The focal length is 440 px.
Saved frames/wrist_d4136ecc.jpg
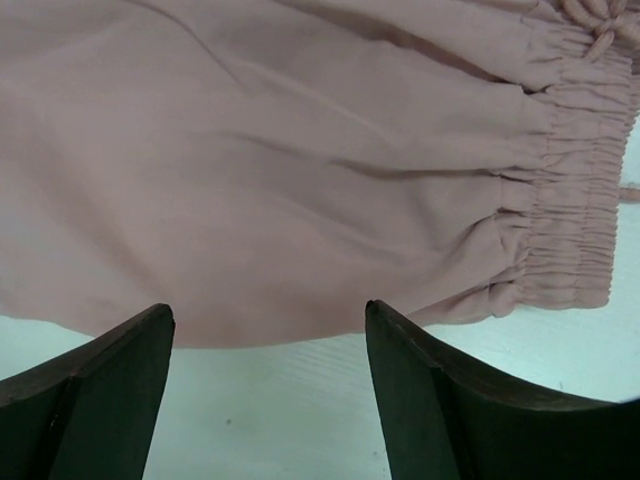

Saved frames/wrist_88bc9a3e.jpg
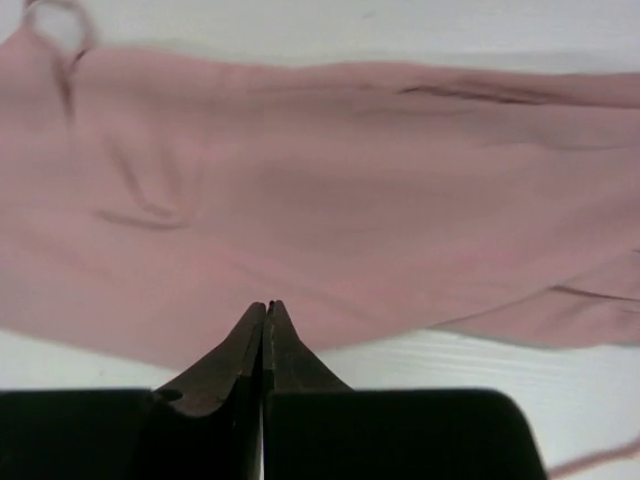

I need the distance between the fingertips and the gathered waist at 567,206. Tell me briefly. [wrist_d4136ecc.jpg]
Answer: That's about 5.7 inches.
